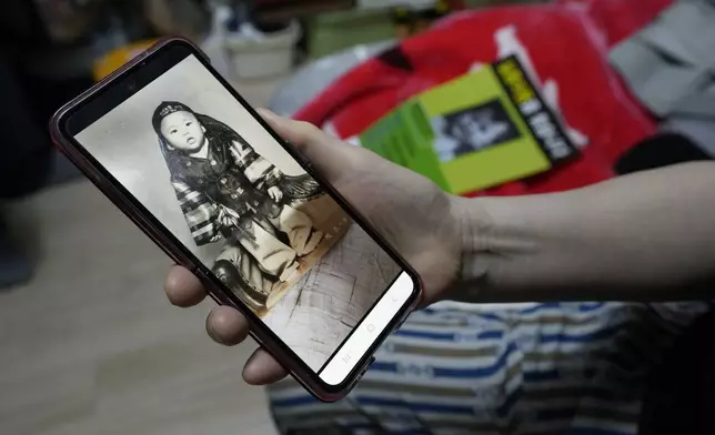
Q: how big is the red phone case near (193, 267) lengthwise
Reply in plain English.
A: Roughly 15.2cm at its longest.
